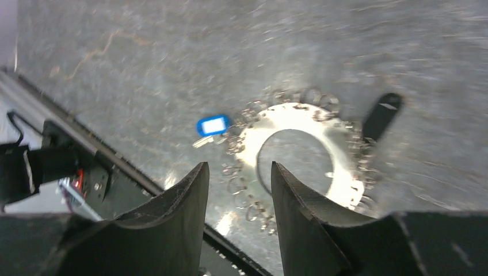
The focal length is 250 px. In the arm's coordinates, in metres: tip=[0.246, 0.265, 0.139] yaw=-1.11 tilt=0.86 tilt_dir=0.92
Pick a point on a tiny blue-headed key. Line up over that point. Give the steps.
Tiny blue-headed key: at (212, 126)
Spot straight below the gripper: (296, 140)
Offset right in the image ≈ -0.101 m
Offset up in the image ≈ 0.012 m
Image right, in the arm's axes = (cos(yaw), sin(yaw)) = (cos(-1.11), sin(-1.11)) = (0.445, -0.896)
Image up, in the arm's axes = (-sin(yaw), cos(yaw)) = (0.896, 0.445)
Move = offset right · image right + offset up · image up = -0.101 · (0.445, -0.896) + 0.012 · (0.896, 0.445) = (-0.034, 0.096) m
Target = tip + move = (0.246, 0.265) + (-0.034, 0.096) = (0.212, 0.361) m
Distance to move = √((-0.034)² + 0.096²) = 0.102 m
Lined up before the move (within 0.02 m)? 0.102 ≥ 0.02, so no
